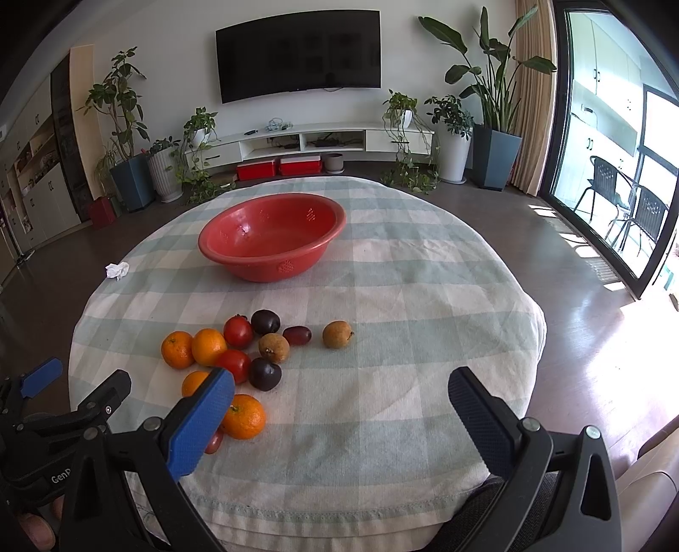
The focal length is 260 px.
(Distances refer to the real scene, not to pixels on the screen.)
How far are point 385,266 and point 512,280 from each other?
0.182 metres

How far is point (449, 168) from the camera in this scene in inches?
71.31

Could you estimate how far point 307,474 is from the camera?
15.5 centimetres

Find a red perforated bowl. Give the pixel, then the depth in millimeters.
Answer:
[270, 238], 390 millimeters

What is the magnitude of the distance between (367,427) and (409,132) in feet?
6.624

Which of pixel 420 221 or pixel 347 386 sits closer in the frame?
pixel 347 386

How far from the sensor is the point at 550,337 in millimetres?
814

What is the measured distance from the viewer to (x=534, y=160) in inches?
65.14

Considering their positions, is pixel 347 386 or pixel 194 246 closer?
pixel 347 386

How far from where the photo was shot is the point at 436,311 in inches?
10.62

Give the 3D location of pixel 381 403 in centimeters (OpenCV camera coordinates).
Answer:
(3.3, 9.0, 19.9)

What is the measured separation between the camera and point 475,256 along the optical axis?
0.348 meters

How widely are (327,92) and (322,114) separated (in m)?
0.213

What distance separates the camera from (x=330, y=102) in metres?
1.755

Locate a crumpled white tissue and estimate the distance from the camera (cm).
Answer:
(117, 270), 33.1 cm

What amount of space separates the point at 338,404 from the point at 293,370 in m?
0.053

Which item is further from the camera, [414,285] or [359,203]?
[359,203]

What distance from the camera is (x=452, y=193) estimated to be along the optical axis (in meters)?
1.752

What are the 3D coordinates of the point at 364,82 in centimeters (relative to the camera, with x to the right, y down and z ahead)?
(19.0, -171.5, 158.2)
